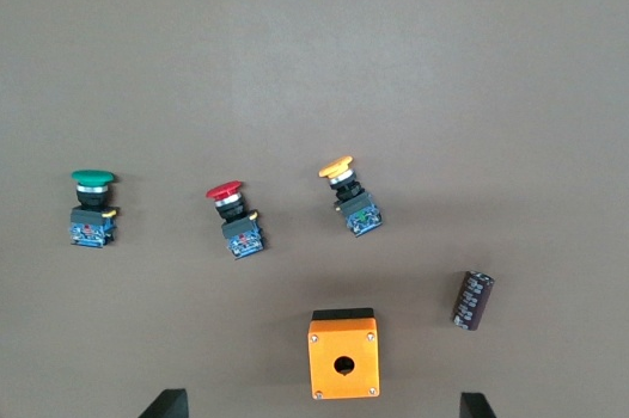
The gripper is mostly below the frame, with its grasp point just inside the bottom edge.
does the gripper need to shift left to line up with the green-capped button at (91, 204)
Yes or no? yes
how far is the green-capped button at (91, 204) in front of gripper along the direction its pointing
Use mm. About 332 mm, forward only.
